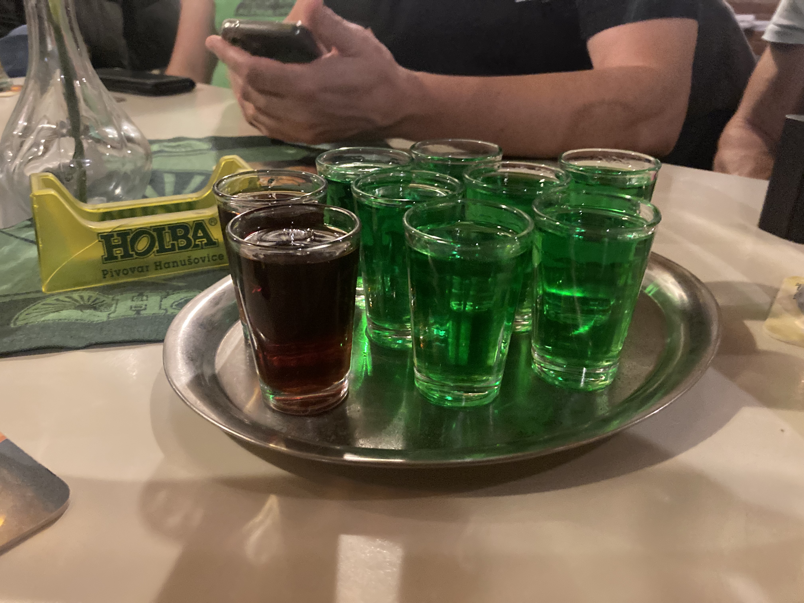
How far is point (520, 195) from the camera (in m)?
0.266
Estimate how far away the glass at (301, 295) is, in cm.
23.3
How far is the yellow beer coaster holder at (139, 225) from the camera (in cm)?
34.9
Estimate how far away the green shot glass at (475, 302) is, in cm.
23.8
